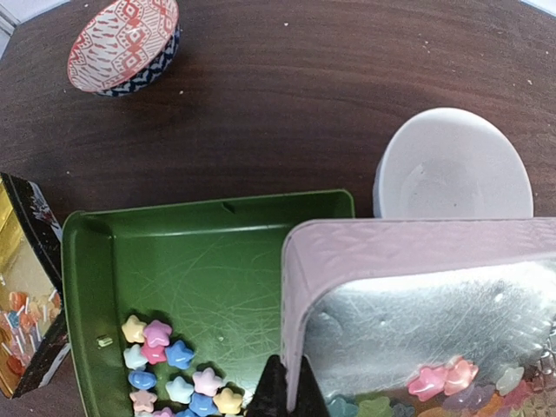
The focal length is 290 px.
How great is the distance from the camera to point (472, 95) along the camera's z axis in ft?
0.75

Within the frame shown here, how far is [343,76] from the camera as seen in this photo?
0.776 ft

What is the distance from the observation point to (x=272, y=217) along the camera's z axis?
208mm

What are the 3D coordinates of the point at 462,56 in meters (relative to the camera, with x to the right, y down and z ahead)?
(0.185, -0.168, 0.235)

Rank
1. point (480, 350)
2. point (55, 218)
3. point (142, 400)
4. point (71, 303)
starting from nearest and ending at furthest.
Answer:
point (480, 350)
point (71, 303)
point (142, 400)
point (55, 218)

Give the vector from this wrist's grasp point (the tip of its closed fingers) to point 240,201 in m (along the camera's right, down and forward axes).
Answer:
(-0.030, -0.063, 0.092)

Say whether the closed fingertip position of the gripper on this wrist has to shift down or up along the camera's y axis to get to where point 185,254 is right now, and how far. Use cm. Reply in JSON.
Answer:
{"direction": "up", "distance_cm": 2.3}

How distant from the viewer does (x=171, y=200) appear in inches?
9.10

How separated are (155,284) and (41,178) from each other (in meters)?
0.19

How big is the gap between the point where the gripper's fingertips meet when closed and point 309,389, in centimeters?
2.5

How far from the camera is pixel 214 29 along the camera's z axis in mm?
252

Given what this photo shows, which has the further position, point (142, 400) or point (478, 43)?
point (478, 43)

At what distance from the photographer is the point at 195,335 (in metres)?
0.21

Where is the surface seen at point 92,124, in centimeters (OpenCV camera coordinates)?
(-19.8, -9.5, 24.6)

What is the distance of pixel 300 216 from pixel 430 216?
0.333ft

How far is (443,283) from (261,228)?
0.14 metres

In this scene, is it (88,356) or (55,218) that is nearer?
(88,356)

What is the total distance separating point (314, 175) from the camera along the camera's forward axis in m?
0.23

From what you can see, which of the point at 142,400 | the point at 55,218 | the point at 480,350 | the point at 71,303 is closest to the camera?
the point at 480,350

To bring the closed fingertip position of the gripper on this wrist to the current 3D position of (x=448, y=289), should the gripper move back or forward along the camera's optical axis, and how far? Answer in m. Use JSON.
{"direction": "forward", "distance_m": 0.021}

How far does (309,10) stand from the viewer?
24.9cm

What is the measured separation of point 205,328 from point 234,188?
11.4cm

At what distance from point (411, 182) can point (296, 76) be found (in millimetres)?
134

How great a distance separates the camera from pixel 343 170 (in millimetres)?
226

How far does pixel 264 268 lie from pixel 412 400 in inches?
5.39

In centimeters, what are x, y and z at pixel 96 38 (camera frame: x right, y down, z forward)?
(-19.0, -18.0, 21.5)
